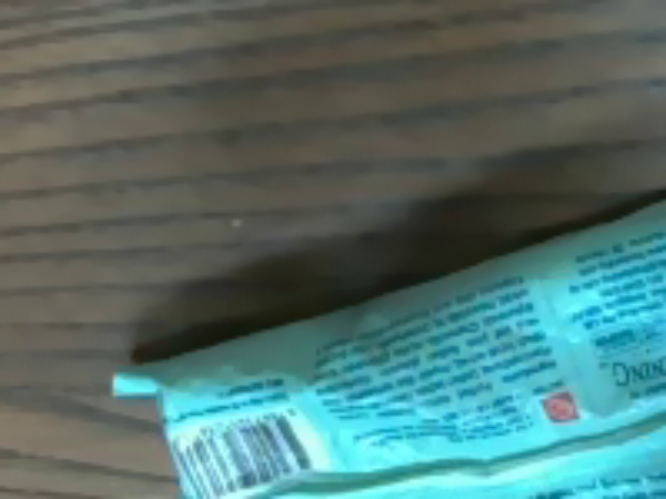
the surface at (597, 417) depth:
0.178 m
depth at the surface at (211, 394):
0.195 m
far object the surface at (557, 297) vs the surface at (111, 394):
The surface at (111, 394)
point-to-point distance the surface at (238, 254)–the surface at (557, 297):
0.064 m
